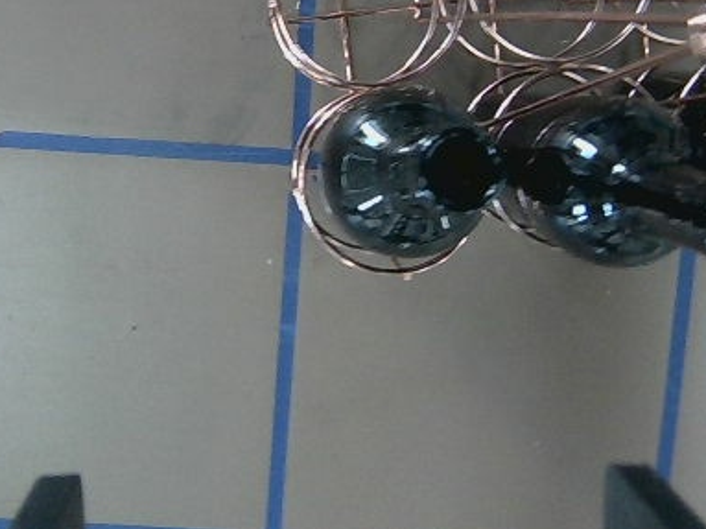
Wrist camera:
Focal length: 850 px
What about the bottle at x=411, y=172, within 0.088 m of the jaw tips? no
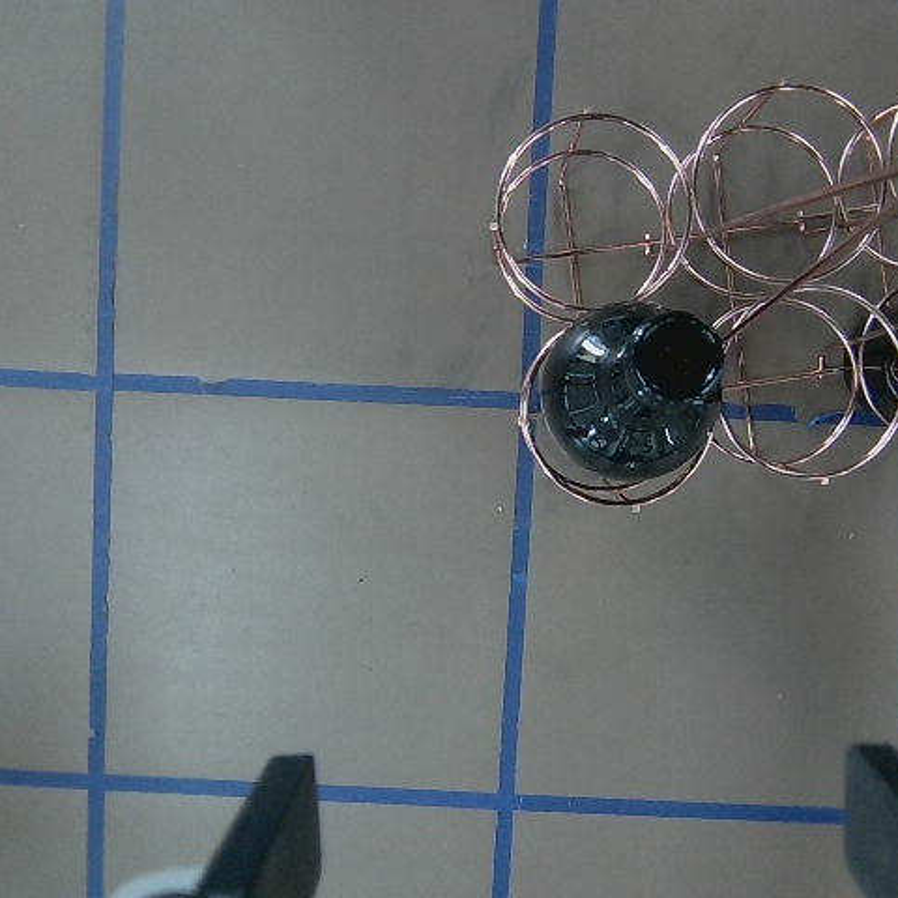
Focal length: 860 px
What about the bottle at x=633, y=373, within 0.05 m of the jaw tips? no
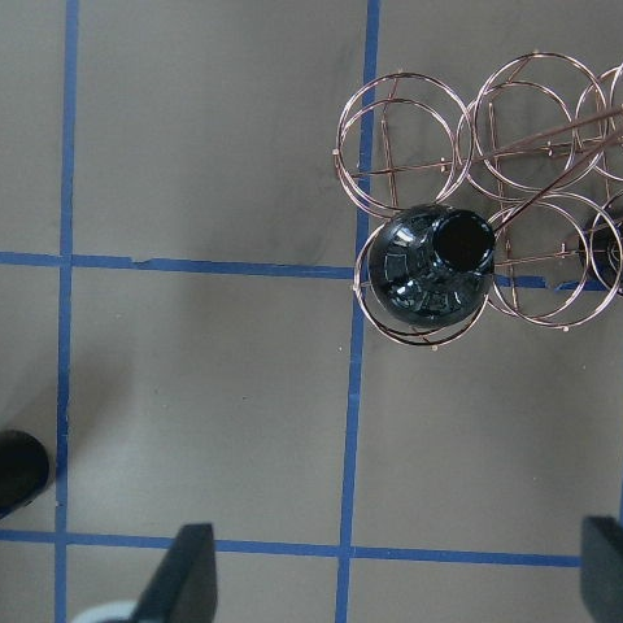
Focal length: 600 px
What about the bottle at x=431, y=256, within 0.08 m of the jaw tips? no
